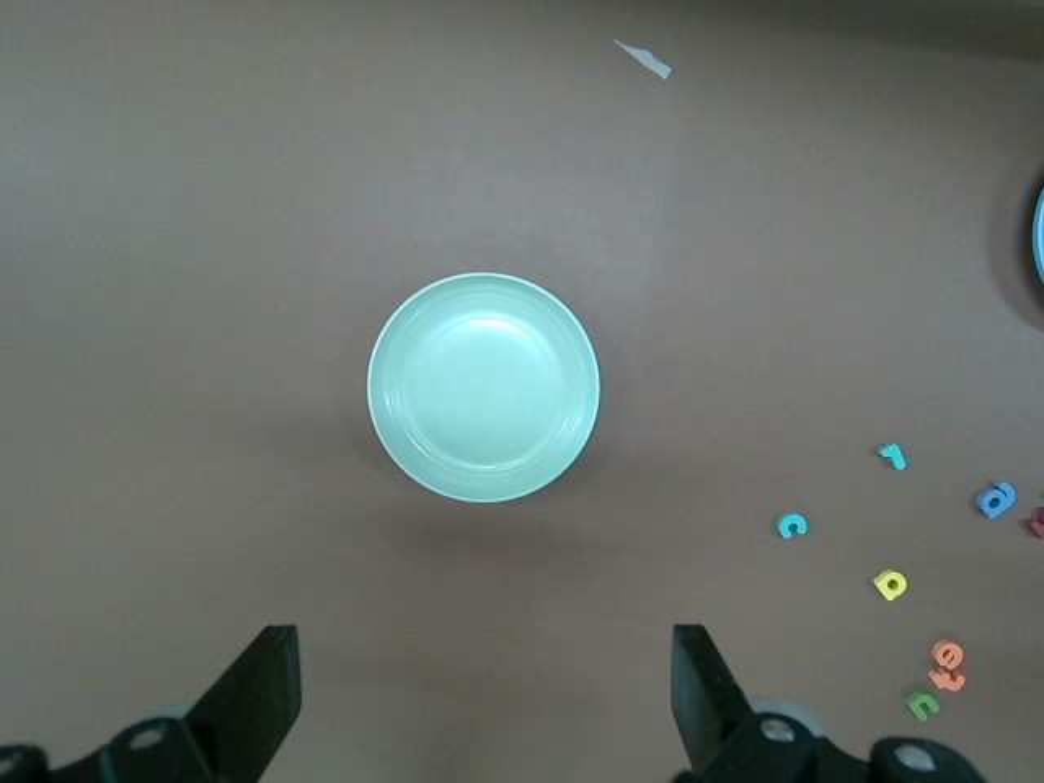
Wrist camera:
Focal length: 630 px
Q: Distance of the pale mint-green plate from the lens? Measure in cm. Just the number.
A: 55.7
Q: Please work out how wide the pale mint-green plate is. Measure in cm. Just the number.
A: 19.8
